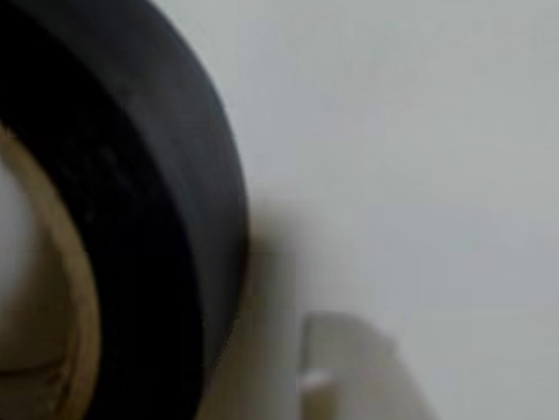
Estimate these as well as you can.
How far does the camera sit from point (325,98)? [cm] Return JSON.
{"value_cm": 9.3}
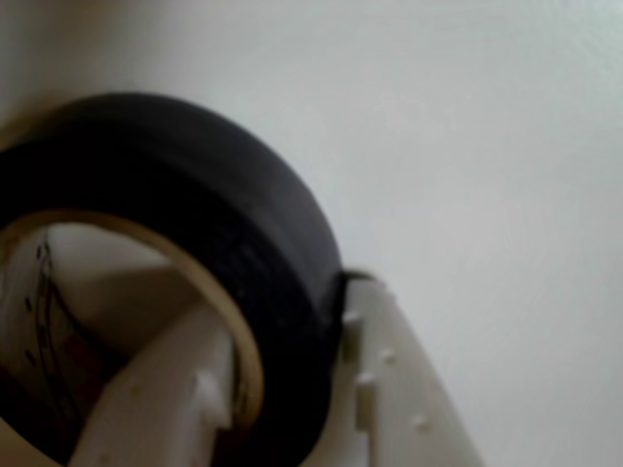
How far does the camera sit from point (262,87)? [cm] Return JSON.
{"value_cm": 8.1}
